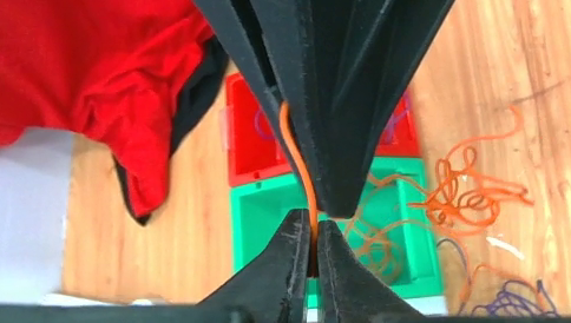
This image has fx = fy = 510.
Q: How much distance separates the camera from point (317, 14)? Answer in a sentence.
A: In this image, the depth of point (317, 14) is roughly 5.0 in.
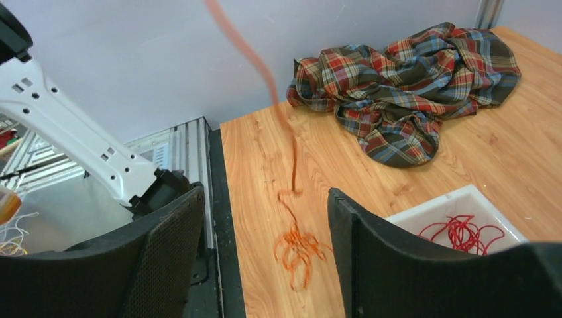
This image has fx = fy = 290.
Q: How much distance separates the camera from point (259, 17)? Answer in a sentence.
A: In this image, the depth of point (259, 17) is roughly 22.7 in.
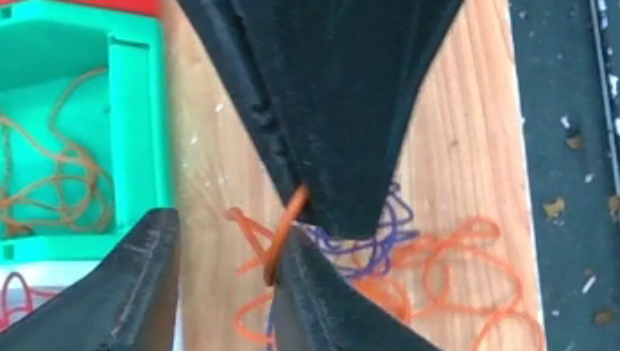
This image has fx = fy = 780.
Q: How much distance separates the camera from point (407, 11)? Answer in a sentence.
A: In this image, the depth of point (407, 11) is roughly 4.9 in.
